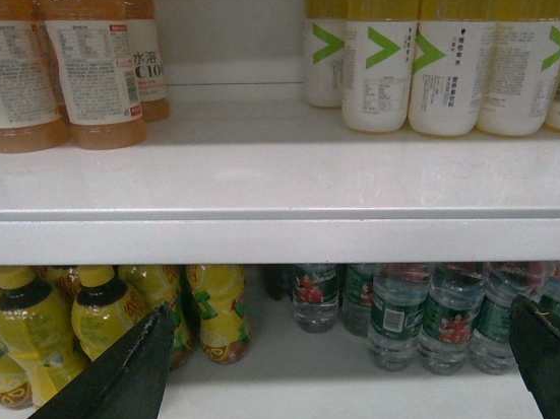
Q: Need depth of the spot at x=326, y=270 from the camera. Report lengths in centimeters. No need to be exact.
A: 51 centimetres
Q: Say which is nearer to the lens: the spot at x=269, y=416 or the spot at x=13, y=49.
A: the spot at x=13, y=49
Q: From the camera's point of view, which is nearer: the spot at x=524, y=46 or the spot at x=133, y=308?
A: the spot at x=524, y=46
